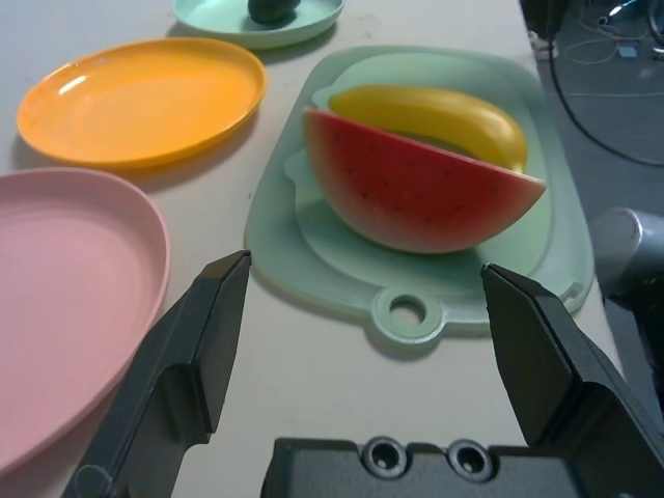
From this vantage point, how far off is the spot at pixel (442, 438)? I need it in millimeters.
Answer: around 176 mm
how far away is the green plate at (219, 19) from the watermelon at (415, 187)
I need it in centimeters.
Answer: around 39.1 cm
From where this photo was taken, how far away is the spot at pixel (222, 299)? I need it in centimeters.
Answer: around 10.0 cm
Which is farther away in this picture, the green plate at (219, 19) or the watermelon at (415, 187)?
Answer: the green plate
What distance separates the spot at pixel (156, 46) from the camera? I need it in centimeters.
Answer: around 40.0 cm
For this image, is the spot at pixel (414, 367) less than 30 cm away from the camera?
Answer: yes
